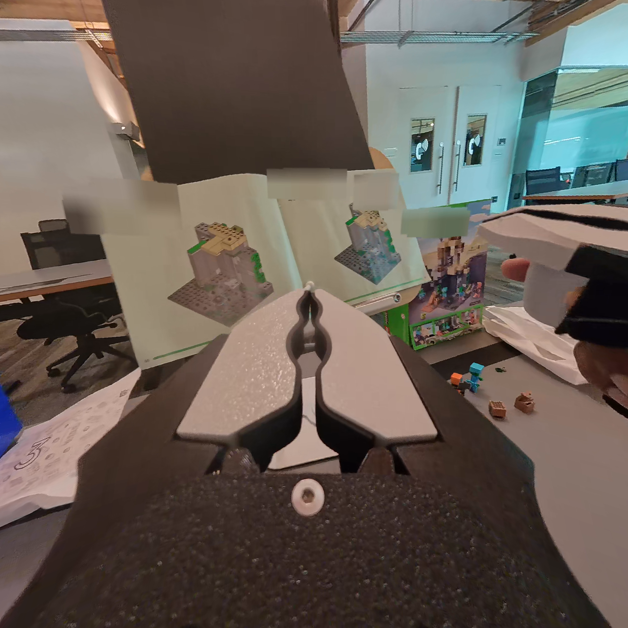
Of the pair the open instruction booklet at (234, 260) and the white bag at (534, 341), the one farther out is the white bag.
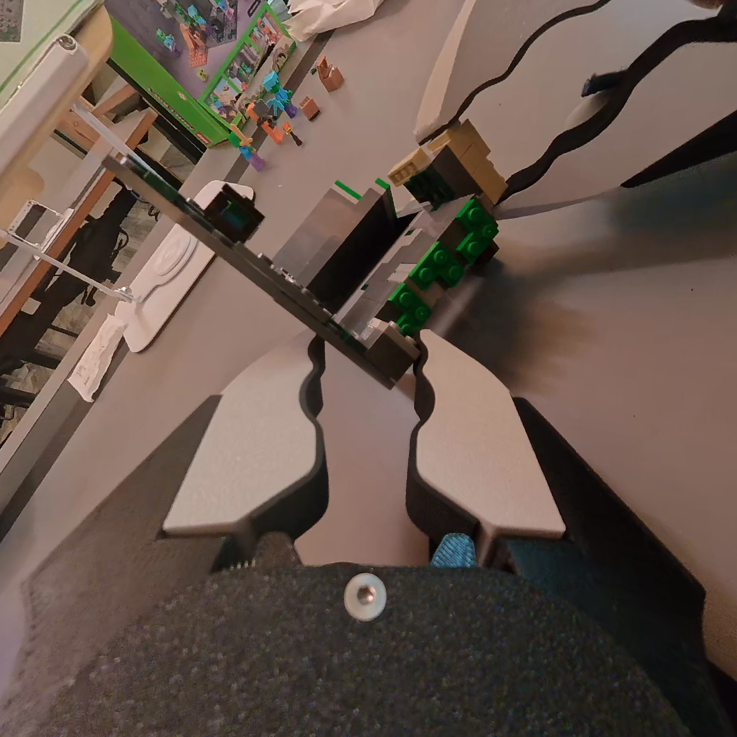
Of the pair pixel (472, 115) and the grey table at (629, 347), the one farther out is pixel (472, 115).
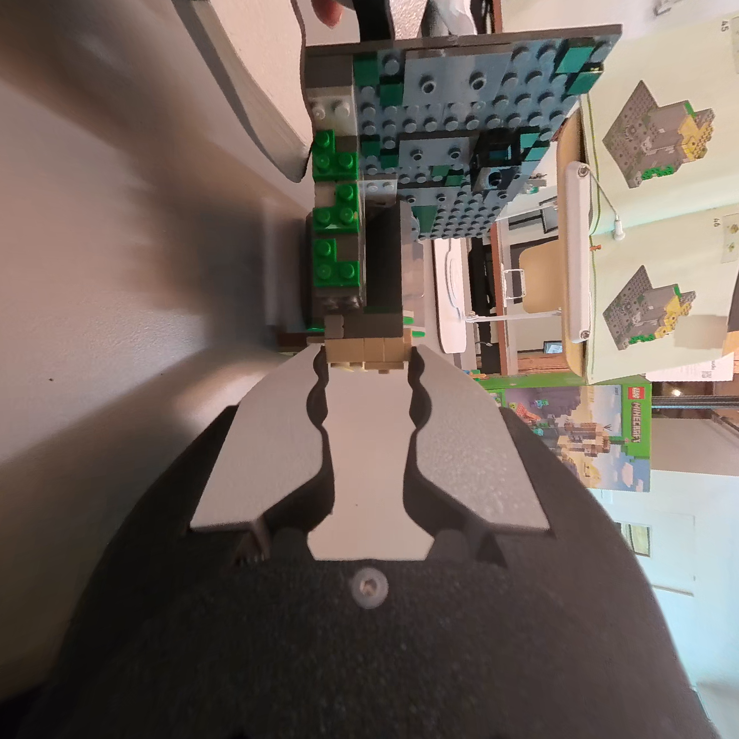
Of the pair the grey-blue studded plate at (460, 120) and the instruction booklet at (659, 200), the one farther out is the instruction booklet.
